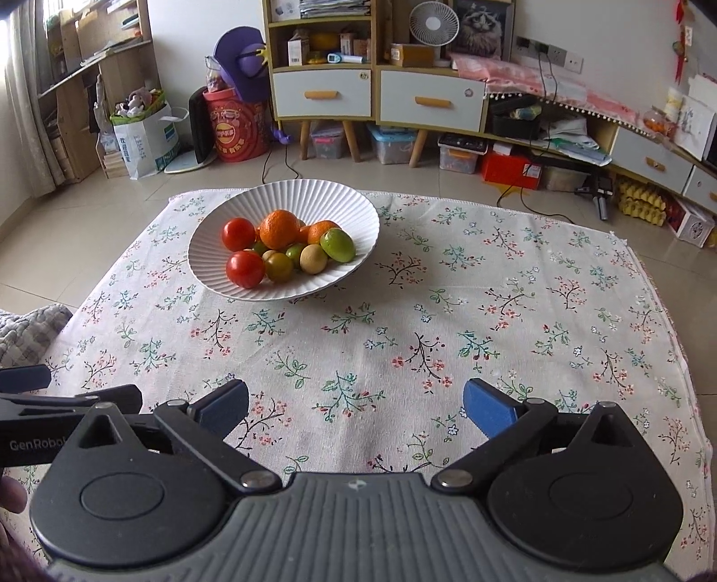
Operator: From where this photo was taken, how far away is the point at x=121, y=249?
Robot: Seen from the camera, the point at x=121, y=249 lies at a depth of 93.8 cm.
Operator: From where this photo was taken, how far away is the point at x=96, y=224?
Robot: Seen from the camera, the point at x=96, y=224 lies at a depth of 106.4 cm.
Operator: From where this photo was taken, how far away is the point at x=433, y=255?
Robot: Seen from the camera, the point at x=433, y=255 lies at a depth of 36.2 cm.
